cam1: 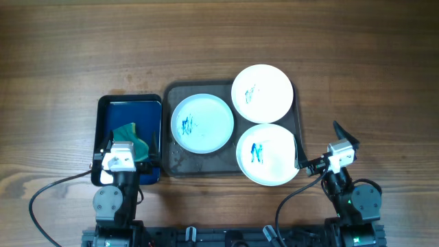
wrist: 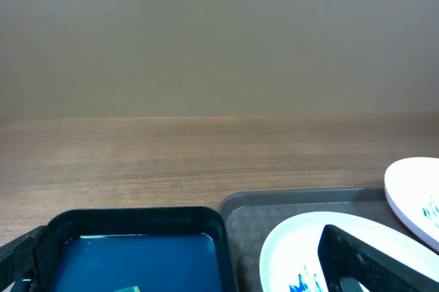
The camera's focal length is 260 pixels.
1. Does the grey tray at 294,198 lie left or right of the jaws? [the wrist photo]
Right.
